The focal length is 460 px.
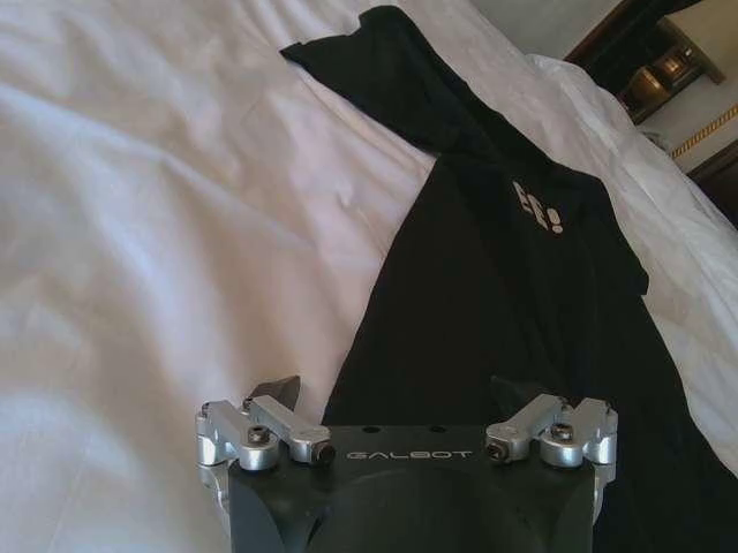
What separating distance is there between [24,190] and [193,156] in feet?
0.283

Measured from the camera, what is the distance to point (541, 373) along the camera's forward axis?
33.6cm

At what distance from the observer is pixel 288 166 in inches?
11.94

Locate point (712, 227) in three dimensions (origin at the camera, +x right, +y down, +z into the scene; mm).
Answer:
(794, -129, 1047)

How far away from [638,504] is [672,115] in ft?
8.821

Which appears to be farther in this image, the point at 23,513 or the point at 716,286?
the point at 716,286

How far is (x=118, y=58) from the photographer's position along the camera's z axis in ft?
0.859

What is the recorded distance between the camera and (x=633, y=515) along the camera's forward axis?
30.6 cm

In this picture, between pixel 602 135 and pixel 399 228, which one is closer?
pixel 399 228

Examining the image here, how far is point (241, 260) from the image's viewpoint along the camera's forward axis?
23.0cm

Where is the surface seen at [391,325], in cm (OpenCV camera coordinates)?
(1.2, 2.5, 26.7)

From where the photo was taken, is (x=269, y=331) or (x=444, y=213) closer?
(x=269, y=331)

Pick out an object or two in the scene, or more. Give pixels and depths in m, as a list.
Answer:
- shirt [518,287]: 0.395 m

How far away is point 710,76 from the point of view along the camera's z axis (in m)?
2.174

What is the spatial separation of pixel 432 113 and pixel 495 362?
0.973 feet

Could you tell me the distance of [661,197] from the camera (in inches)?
44.52

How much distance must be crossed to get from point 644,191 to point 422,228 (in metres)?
1.057

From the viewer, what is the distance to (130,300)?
0.186 m
